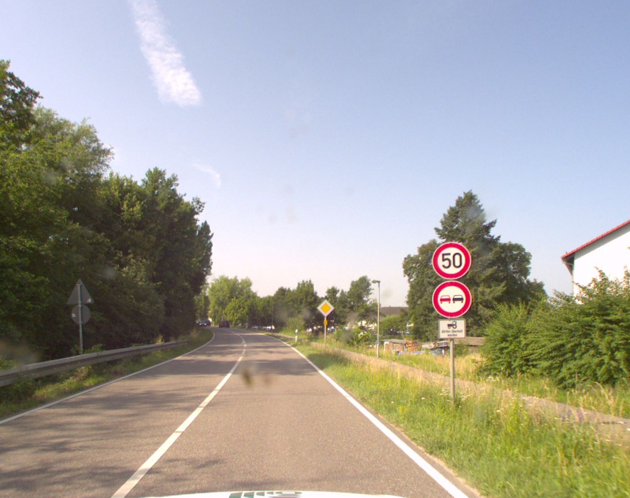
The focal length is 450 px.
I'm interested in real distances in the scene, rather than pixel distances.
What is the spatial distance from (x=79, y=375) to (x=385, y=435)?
8984 millimetres

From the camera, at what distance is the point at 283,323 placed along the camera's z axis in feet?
240

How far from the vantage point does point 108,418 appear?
22.7ft

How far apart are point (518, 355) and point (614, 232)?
26222 millimetres

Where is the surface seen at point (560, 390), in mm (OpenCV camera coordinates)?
(6418, 3751, 12450)

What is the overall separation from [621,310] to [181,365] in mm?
14008

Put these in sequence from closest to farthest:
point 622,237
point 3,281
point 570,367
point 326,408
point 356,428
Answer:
point 356,428
point 326,408
point 570,367
point 3,281
point 622,237

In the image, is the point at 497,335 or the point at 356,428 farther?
the point at 497,335

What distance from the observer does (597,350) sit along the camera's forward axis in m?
11.6

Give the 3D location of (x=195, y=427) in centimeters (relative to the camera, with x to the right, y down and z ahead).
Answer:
(-186, 269, 645)

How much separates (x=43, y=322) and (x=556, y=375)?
72.9 ft

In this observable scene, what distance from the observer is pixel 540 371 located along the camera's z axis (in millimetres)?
12353

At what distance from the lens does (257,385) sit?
11241 millimetres

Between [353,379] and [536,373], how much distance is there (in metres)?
4.90

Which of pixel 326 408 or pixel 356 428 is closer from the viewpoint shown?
pixel 356 428

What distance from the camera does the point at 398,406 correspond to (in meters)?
7.94

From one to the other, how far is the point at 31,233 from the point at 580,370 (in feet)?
74.1

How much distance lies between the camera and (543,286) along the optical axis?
215 ft

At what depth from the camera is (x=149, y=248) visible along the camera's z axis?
3614 centimetres

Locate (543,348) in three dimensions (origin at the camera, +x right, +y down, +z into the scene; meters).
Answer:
(6.02, 2.71, 12.72)

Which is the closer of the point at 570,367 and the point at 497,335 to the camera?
the point at 570,367

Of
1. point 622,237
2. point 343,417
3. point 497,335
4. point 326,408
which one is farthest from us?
point 622,237

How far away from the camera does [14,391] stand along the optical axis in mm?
7581
